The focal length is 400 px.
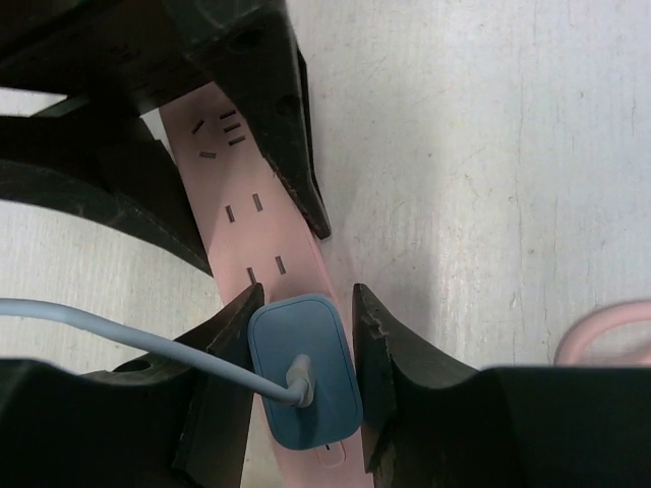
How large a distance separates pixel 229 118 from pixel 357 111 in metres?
0.061

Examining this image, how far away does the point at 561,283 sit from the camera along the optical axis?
0.558 feet

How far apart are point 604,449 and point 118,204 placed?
0.440 feet

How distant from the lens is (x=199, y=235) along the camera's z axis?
6.61 inches

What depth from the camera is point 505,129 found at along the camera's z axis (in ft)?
0.586

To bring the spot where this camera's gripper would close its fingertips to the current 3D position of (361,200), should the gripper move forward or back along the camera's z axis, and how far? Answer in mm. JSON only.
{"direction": "forward", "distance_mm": 37}

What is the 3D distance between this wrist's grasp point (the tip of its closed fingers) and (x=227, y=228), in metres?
0.046

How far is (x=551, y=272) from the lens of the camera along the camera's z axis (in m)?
0.171

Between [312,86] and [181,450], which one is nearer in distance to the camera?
[181,450]

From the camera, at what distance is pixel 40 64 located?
83 millimetres

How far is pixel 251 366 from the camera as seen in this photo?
0.117 meters

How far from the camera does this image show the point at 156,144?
0.165 metres

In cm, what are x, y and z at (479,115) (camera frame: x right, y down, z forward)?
(7.0, -6.1, 18.1)

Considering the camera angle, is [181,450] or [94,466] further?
[181,450]

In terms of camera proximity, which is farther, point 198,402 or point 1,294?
point 1,294

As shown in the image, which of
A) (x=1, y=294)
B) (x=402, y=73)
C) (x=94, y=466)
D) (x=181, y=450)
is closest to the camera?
(x=94, y=466)

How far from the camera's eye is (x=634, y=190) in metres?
0.168

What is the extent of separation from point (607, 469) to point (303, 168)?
0.398ft

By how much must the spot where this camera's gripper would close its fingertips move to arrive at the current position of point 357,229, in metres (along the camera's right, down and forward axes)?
(0.021, -0.026, 0.037)

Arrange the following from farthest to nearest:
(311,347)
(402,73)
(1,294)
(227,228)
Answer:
1. (1,294)
2. (402,73)
3. (227,228)
4. (311,347)

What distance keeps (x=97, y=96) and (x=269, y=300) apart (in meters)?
0.091

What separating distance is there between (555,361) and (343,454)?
0.098 meters

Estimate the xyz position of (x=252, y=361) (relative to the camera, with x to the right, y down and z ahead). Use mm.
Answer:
(-21, 33, 116)

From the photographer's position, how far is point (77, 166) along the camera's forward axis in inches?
4.41

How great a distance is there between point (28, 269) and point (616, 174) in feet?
0.959

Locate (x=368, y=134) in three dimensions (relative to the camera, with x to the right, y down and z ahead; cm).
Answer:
(2.0, -5.5, 18.8)

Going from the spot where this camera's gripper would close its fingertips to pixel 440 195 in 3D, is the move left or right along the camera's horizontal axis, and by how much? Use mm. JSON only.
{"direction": "right", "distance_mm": 59}
